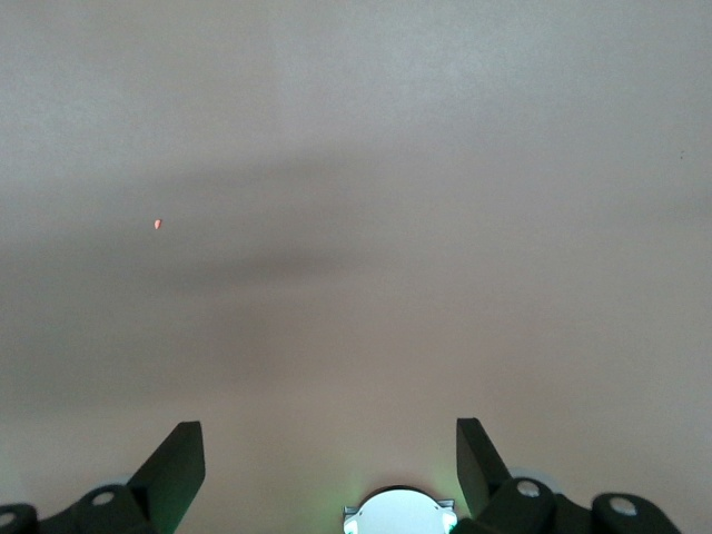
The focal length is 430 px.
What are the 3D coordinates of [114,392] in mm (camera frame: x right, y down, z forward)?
(-371, 187, 647)

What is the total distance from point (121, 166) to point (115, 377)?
0.317 metres

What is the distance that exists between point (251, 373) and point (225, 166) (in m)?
0.298

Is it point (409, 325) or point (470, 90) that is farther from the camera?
point (409, 325)

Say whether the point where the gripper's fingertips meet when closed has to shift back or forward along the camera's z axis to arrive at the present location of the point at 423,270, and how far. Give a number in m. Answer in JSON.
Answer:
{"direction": "forward", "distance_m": 0.408}

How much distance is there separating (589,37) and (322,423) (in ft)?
2.017

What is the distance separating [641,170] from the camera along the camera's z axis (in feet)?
1.714

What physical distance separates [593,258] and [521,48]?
27.9cm

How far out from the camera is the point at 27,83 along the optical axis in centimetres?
49.6

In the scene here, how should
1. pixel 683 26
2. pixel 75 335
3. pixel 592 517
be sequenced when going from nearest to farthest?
1. pixel 592 517
2. pixel 683 26
3. pixel 75 335

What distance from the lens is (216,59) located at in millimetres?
485

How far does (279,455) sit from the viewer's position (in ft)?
2.251

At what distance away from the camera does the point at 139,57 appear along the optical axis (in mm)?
485

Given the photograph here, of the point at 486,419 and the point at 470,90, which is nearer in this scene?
the point at 470,90

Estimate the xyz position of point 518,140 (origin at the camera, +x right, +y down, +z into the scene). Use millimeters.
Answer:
(191, -153, 512)

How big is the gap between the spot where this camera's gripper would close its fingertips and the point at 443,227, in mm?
420

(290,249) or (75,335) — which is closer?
(290,249)

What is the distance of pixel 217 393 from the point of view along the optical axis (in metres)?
0.644

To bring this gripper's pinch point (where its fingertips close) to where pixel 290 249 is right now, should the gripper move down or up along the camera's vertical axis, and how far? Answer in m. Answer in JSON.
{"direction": "up", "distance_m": 0.085}

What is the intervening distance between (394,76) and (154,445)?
0.651 meters

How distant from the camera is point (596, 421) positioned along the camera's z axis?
655 mm

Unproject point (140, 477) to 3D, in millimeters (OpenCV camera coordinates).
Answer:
(-59, 56, 115)

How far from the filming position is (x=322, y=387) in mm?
639

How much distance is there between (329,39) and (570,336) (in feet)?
1.635

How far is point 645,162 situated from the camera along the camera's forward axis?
519 mm

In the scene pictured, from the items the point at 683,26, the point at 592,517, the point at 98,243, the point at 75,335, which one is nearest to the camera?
the point at 592,517

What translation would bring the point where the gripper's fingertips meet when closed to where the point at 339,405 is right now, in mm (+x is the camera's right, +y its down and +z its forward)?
(-18, 147, 486)
